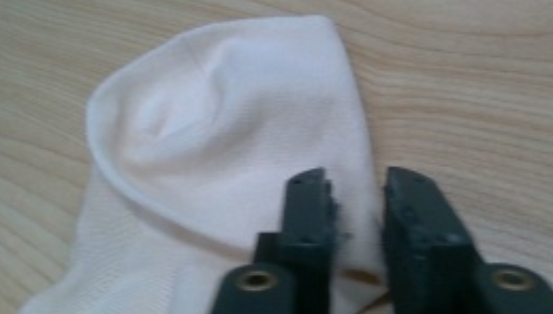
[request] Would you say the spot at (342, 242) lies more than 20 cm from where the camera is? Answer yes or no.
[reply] No.
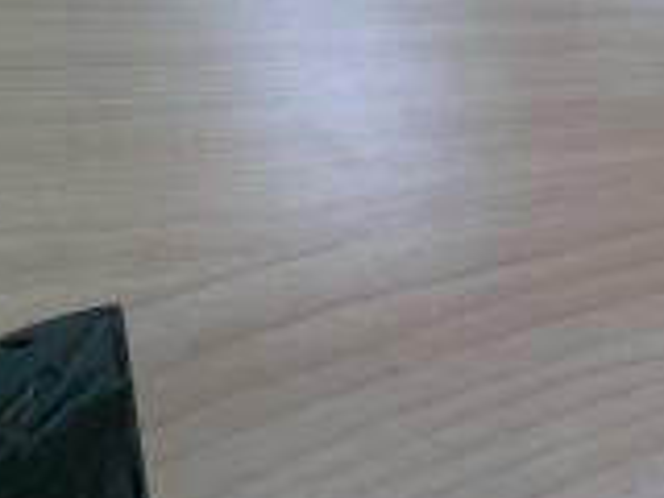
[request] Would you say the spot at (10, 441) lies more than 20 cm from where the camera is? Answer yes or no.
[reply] No.
